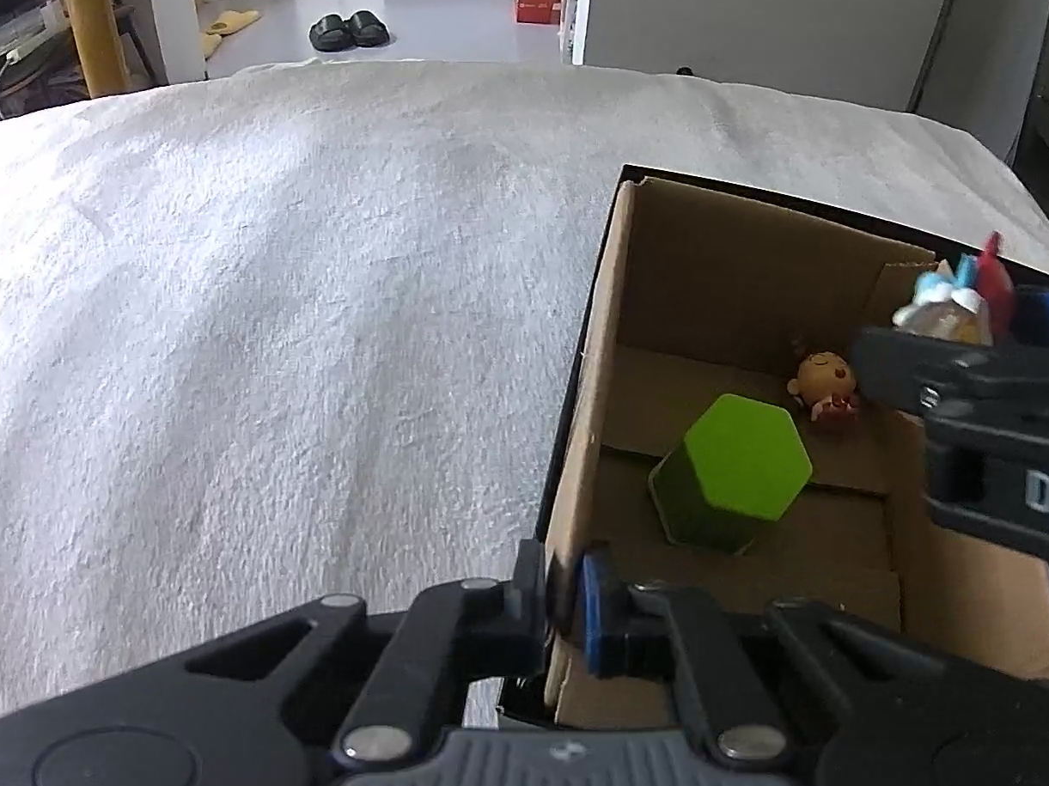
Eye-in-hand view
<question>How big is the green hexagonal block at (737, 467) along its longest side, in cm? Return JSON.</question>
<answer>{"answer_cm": 6.3}</answer>
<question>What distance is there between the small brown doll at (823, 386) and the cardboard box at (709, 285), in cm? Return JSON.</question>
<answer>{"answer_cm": 6.8}</answer>
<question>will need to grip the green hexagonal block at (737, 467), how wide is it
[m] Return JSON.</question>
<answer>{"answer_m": 0.043}</answer>
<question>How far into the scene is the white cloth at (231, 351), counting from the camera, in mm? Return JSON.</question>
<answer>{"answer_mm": 299}</answer>
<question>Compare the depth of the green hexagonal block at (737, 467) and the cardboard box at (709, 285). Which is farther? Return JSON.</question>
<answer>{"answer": "cardboard box"}</answer>
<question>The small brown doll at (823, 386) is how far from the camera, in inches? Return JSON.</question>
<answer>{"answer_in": 10.6}</answer>
